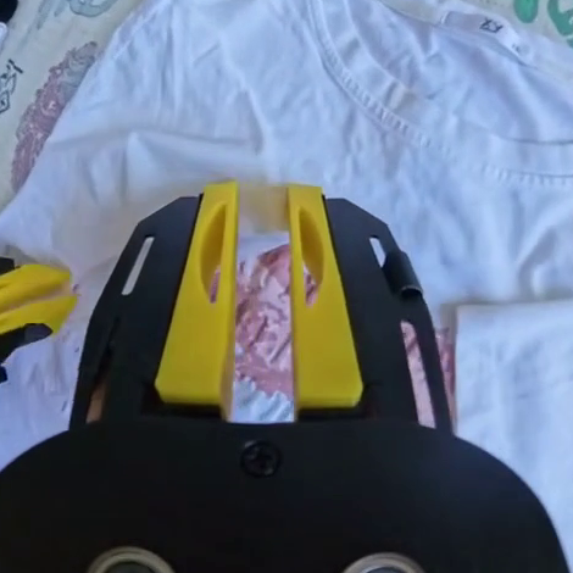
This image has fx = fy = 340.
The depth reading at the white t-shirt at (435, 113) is 13 cm.
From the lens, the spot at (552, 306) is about 12 cm away.
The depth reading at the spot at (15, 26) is 21 cm.
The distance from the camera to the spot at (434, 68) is 12 cm.
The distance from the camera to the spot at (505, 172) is 12 cm.
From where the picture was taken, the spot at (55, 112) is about 19 cm away.
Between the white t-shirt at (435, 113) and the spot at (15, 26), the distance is 40 cm.
